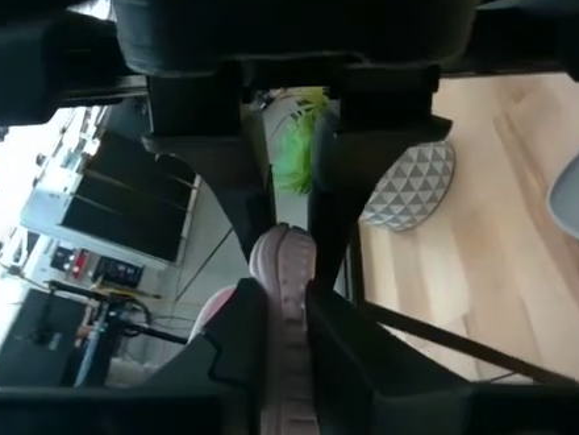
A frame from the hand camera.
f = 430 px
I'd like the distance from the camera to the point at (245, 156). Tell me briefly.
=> 0.109 m from the camera.
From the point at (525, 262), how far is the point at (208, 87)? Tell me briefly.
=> 0.338 m or so.
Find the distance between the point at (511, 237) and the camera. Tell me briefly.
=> 0.381 m.
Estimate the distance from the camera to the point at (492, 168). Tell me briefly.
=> 0.427 m, roughly.
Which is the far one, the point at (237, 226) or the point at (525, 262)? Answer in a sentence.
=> The point at (525, 262) is deeper.
